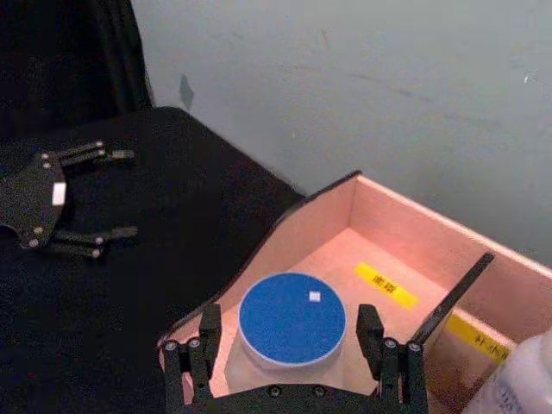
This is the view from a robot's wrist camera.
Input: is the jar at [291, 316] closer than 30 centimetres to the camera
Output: yes
